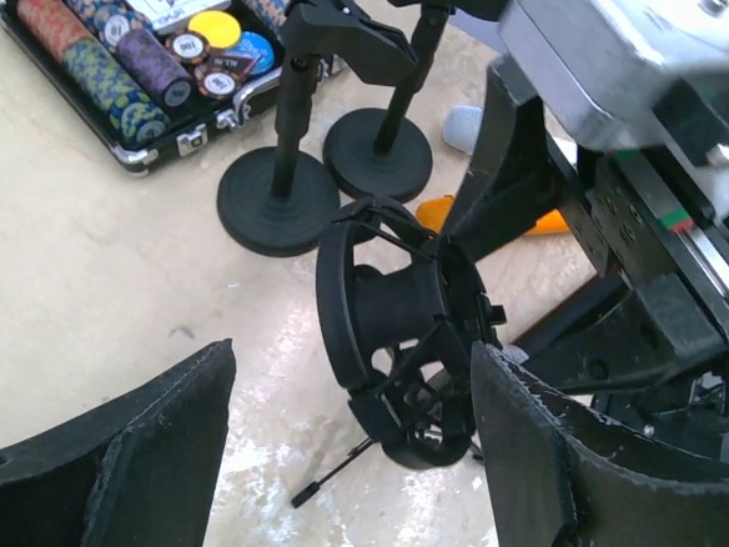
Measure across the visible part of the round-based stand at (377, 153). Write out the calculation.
Real span ≈ 10.8 cm
Opposite edges: (322, 149), (430, 158)
Span in pixels = √((430 − 322)² + (158 − 149)²) = 108 px
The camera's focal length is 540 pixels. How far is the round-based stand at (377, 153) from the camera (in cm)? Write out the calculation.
Distance from the camera = focal length × real span / span in pixels = 540 × 10.8 / 108 = 54.0 cm
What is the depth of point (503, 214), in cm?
20.8
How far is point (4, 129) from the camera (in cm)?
46.1
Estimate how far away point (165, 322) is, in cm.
42.5
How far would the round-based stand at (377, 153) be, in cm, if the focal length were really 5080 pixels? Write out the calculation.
Distance from the camera = focal length × real span / span in pixels = 5080 × 10.8 / 108 = 508.0 cm
